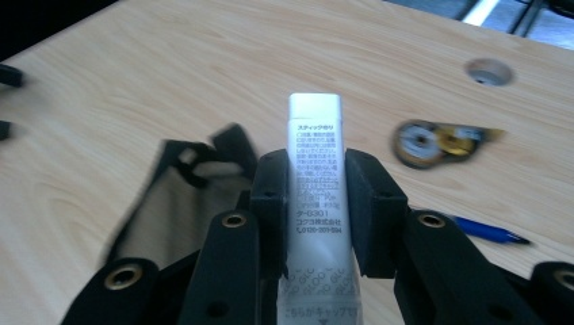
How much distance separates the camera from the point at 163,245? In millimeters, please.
The camera is separated from the point at 163,245 by 238 millimeters.
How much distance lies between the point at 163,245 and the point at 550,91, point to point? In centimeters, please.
The point at 550,91 lies at a distance from the point at 163,245 of about 40.8 centimeters.
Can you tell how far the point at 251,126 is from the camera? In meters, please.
The depth of the point at 251,126 is 0.308 meters.
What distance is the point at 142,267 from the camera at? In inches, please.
From the viewpoint of this photo, the point at 142,267 is 2.4 inches away.
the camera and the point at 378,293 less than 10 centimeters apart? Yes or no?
No.
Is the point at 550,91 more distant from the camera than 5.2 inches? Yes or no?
Yes.
